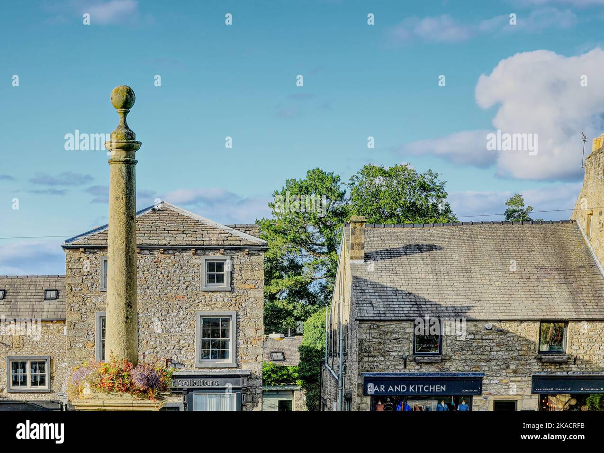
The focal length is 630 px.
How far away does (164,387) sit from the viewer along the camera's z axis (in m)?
10.9

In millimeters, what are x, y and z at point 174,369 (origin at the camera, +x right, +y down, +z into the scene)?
(-4256, 4753, 20911)

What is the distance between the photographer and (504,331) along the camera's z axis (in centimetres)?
2277

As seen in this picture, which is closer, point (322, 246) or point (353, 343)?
point (353, 343)

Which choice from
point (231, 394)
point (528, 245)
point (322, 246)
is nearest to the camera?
point (231, 394)

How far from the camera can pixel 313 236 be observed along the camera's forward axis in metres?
41.4

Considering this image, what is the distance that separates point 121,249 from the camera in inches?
430

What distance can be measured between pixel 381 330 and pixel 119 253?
1338cm

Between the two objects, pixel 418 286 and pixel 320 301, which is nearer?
pixel 418 286

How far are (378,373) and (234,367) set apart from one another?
5.11 metres

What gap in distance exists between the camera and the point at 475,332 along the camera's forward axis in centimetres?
2274

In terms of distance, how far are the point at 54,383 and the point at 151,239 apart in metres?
10.2

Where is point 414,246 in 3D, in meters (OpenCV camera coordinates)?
(4.63, 0.81, 25.97)

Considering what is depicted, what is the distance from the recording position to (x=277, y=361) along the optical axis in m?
36.5

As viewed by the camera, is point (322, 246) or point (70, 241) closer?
point (70, 241)

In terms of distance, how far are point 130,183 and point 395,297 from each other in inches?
566

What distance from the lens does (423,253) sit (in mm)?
25576

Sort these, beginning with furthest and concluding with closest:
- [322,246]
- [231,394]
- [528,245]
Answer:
[322,246], [528,245], [231,394]

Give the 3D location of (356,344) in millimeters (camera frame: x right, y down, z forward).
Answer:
(1995, 4274, 22833)

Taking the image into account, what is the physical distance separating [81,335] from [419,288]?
12.3 meters

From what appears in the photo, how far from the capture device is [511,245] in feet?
85.1

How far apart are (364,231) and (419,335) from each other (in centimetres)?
471

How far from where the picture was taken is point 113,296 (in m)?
10.9
